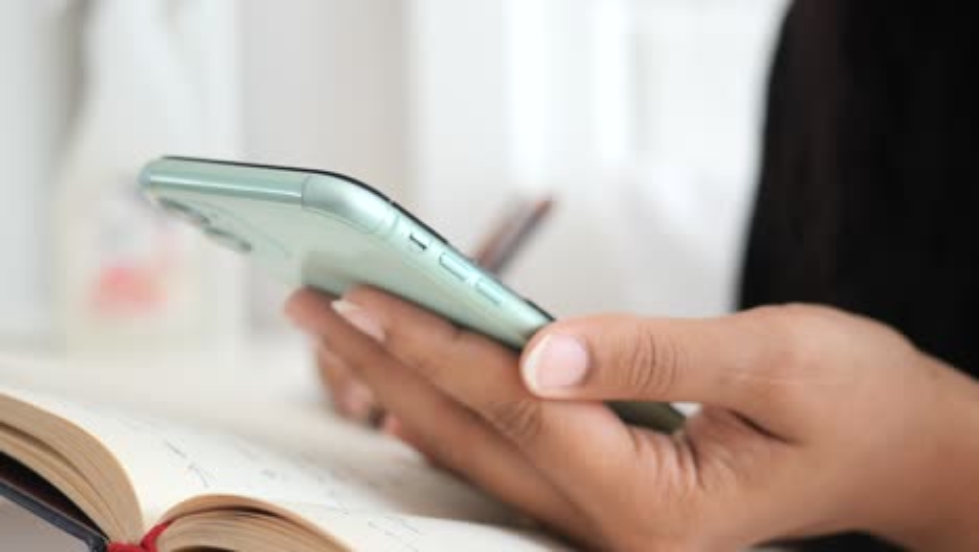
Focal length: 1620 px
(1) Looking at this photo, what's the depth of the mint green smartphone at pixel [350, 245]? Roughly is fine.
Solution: 38 cm
